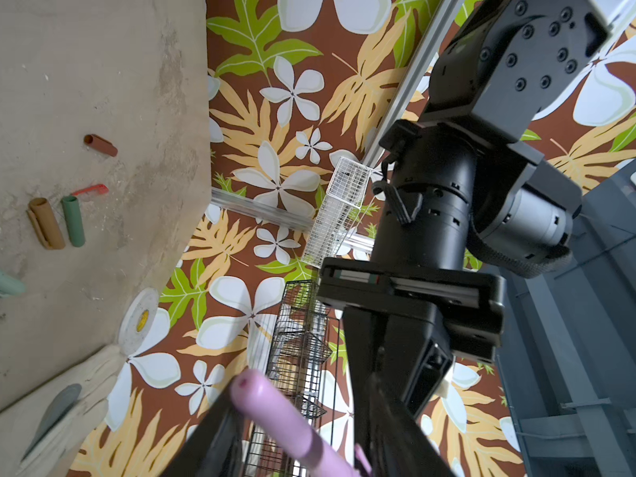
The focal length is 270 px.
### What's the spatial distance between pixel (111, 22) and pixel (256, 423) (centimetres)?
38.5 centimeters.

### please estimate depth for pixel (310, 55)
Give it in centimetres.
53.7 centimeters.

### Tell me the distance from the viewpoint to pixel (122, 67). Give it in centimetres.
30.4 centimeters.

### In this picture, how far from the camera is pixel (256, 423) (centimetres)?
7.1 centimeters.

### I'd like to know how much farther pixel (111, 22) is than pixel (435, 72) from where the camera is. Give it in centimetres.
6.7 centimeters.

